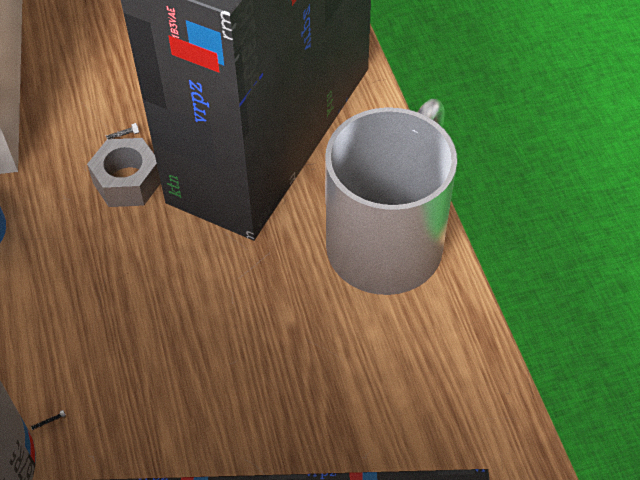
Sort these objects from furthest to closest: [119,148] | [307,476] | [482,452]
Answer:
[119,148] → [482,452] → [307,476]

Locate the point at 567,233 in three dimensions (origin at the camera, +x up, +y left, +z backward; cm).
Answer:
(1.0, -39.7, -165.9)

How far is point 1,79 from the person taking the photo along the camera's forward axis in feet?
2.138

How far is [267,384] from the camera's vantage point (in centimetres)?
57.8

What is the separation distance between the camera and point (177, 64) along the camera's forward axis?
530mm

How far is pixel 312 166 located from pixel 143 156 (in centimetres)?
10.7

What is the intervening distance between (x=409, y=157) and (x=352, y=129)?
46 mm

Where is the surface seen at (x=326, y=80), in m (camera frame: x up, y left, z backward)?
(0.099, -0.004, -0.642)

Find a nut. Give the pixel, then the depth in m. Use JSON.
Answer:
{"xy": [118, 160], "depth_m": 0.659}

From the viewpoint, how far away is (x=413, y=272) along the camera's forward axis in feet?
1.959

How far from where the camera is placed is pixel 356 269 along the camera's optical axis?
598mm

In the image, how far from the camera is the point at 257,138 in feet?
1.879

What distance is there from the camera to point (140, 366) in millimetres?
586

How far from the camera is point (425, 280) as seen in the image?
2.015 feet

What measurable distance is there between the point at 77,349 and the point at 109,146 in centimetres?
13.5

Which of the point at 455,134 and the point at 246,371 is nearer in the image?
the point at 246,371

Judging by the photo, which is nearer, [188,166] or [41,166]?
[188,166]

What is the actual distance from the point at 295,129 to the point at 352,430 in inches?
7.24
